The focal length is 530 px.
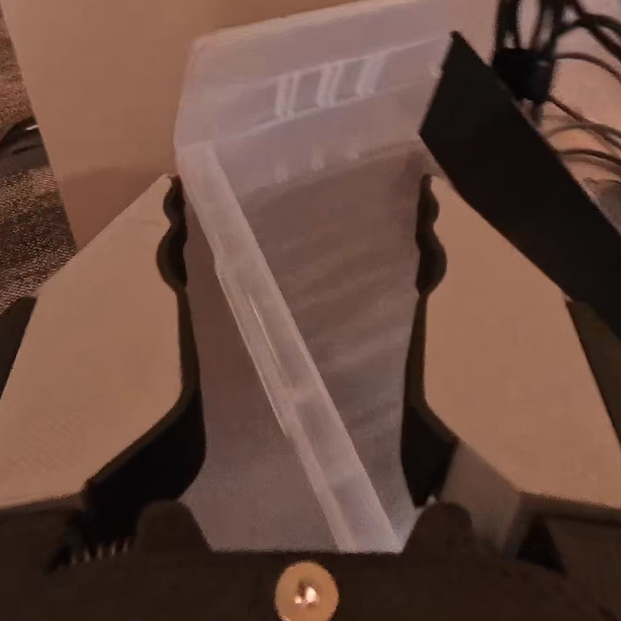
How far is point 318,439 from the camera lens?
0.604 feet

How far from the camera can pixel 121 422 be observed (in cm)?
7.3

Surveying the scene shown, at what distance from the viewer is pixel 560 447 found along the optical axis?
0.07 m

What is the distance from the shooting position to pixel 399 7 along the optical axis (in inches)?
8.83

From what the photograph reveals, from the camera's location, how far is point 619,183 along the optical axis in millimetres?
318

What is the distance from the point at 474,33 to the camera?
0.867 feet
